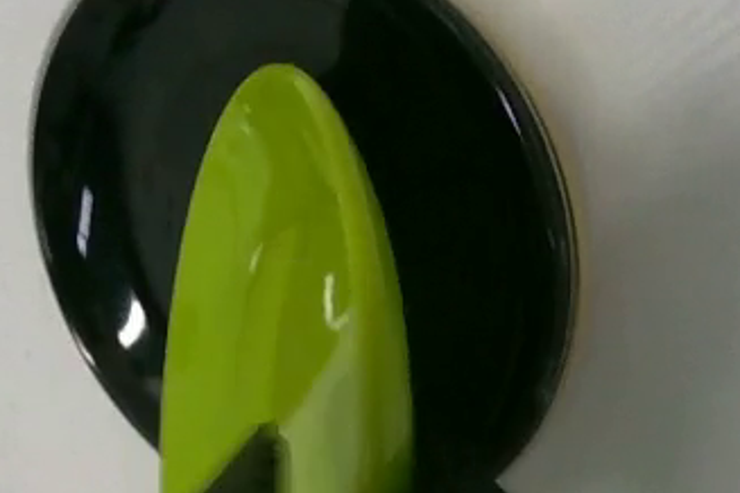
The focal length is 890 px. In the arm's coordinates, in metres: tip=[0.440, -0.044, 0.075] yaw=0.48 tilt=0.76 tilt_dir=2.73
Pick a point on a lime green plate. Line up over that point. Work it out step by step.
Lime green plate: at (281, 254)
Spot straight below the gripper: (470, 352)
Offset right in the picture ≈ -0.027 m
Offset up in the picture ≈ 0.025 m
Picture right, in the arm's axes = (cos(yaw), sin(yaw)) = (cos(0.48), sin(0.48)) = (0.887, 0.462)
Picture up, in the arm's axes = (-sin(yaw), cos(yaw)) = (-0.462, 0.887)
Move = offset right · picture right + offset up · picture up = -0.027 · (0.887, 0.462) + 0.025 · (-0.462, 0.887) = (-0.035, 0.010) m
Target = tip + move = (0.440, -0.044) + (-0.035, 0.010) = (0.405, -0.034) m
Length of the move = √((-0.035)² + 0.010²) = 0.036 m
Lined up already (within 0.02 m)? 0.036 ≥ 0.02, so no
